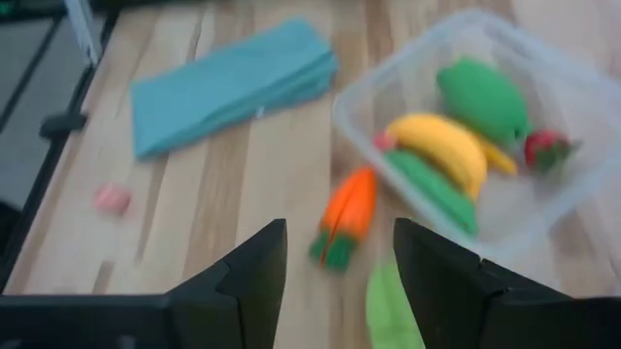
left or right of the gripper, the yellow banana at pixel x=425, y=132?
right
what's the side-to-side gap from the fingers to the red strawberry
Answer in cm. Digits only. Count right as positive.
17.8
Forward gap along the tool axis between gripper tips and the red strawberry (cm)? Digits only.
14.7
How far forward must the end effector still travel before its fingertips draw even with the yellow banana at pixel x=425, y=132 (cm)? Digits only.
17.3
